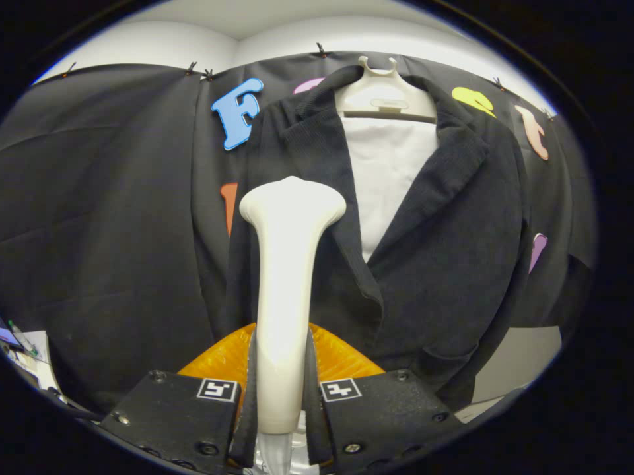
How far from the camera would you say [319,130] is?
0.215m

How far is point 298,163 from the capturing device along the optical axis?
0.221m

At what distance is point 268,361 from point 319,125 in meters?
0.257

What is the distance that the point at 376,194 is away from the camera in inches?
8.91

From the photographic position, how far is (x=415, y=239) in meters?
0.213

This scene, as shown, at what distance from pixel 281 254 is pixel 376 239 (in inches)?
5.30

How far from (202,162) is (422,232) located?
87.2 centimetres

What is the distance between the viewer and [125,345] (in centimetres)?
52.2

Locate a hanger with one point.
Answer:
(384, 92)

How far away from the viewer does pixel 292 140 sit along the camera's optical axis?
0.715 ft

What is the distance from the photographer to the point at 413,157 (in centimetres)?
20.5

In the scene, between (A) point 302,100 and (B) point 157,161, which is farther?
(B) point 157,161

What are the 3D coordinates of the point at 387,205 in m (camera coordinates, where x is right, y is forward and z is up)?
(0.078, 0.224, 0.040)

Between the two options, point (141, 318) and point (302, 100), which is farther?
point (141, 318)

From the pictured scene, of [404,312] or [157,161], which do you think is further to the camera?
[157,161]

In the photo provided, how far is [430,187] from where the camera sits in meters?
0.191

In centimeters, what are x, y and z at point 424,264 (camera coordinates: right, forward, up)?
(12.0, 21.1, -3.3)

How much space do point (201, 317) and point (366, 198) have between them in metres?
1.026
